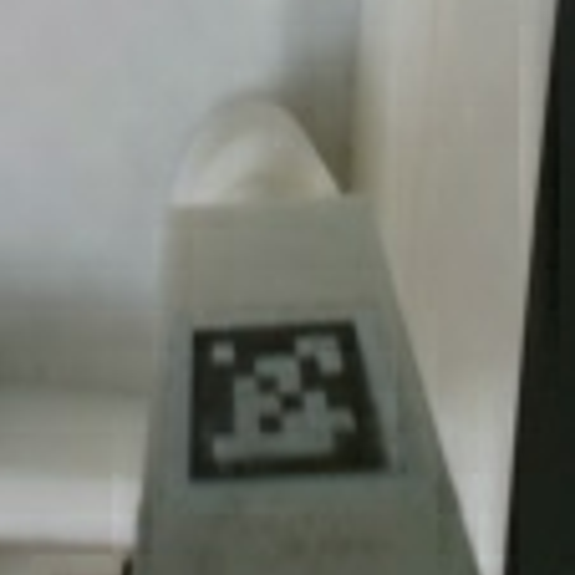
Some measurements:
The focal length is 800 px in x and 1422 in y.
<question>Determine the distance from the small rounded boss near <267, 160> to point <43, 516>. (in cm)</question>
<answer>About 5 centimeters apart.</answer>
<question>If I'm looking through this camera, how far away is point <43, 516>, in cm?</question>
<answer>13 centimeters, roughly.</answer>
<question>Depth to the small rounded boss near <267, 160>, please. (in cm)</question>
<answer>The depth is 14 centimeters.</answer>
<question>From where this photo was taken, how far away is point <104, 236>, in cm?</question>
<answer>Close to 15 centimeters.</answer>
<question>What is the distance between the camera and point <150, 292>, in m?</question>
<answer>About 0.16 meters.</answer>
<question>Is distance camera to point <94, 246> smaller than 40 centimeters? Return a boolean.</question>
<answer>true</answer>
